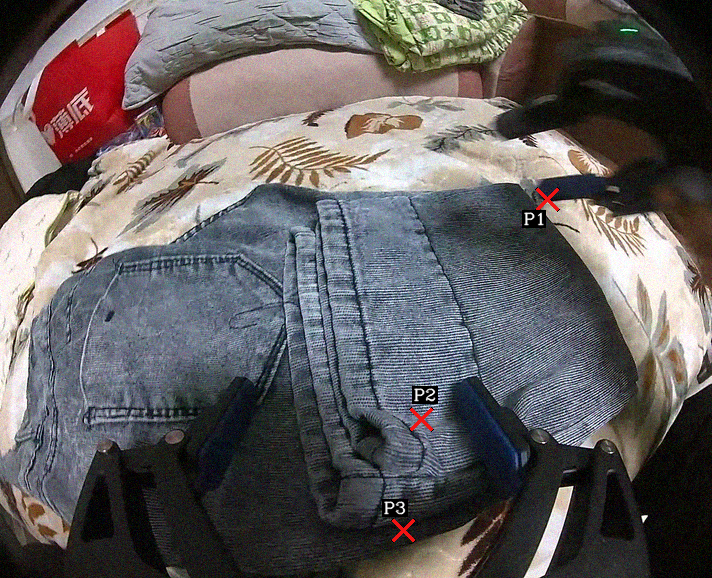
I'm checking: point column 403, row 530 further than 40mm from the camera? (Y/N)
Y

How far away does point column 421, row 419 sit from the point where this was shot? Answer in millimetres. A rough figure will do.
Measured from the camera, point column 421, row 419 is 100mm away.

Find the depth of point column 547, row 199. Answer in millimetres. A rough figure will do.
Measured from the camera, point column 547, row 199 is 146mm away.

